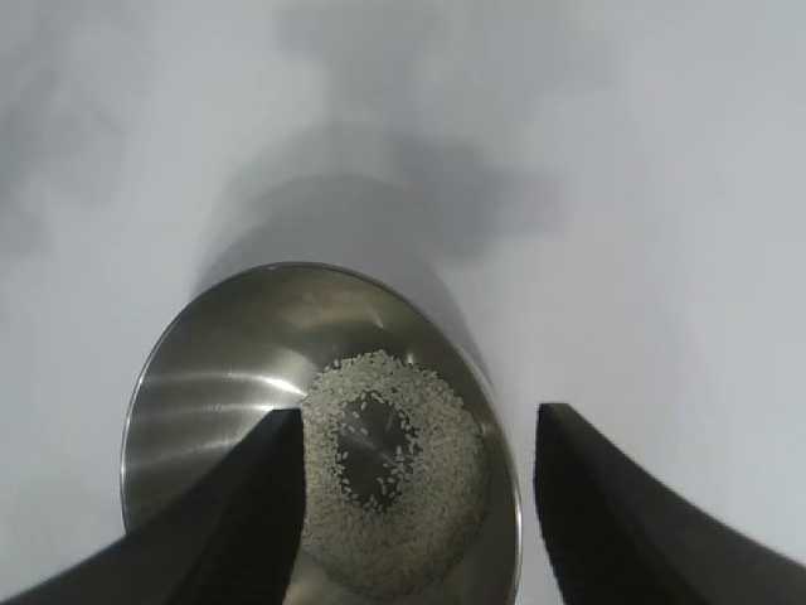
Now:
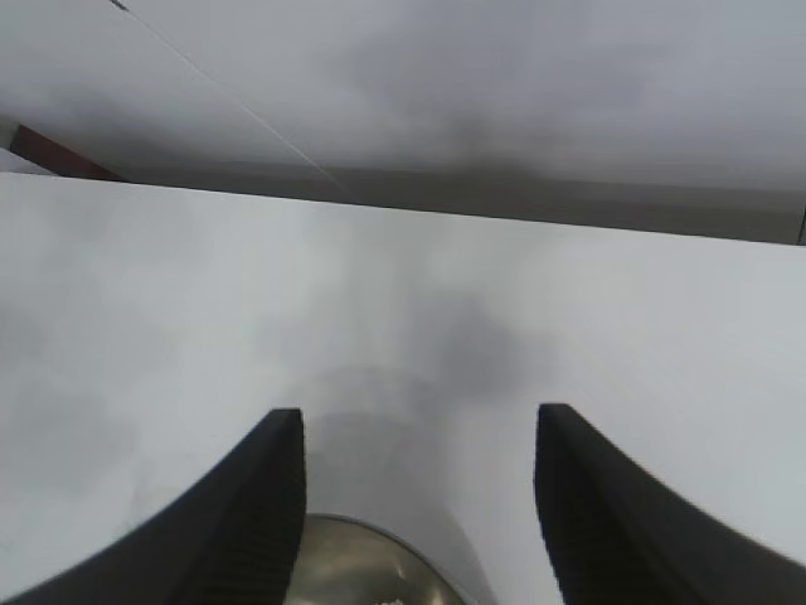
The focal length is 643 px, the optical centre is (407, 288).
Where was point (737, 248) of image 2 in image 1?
out of view
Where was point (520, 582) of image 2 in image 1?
[501, 334]
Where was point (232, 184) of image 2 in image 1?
out of view
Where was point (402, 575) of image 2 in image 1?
[382, 325]
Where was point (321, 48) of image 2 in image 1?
out of view
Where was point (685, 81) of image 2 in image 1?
out of view
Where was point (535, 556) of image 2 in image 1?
[517, 309]
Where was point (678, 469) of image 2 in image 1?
[673, 223]
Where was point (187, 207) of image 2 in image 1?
out of view
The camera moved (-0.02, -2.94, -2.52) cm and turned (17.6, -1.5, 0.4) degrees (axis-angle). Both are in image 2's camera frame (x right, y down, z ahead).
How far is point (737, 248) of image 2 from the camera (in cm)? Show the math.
In image 1: out of view, so can't triangulate
Estimated depth ≈ 37.1 cm
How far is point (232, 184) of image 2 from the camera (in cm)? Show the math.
In image 1: out of view, so can't triangulate
Estimated depth ≈ 80.8 cm
